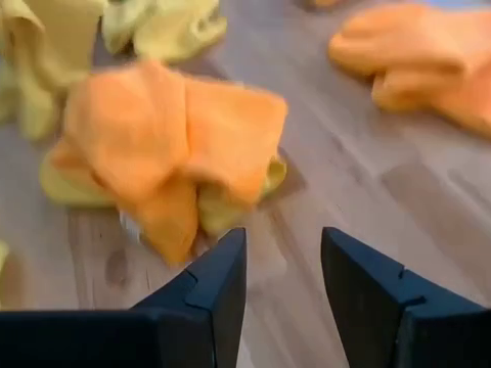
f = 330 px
What is the two-direction offset between the gripper axis and the mid-table towels seen at 169,153 in cm? 6.6 centimetres left, 0.1 centimetres up
How much farther forward along the approach axis is the mid-table towels seen at 169,153 than the fingertips in cm? 10.7 centimetres
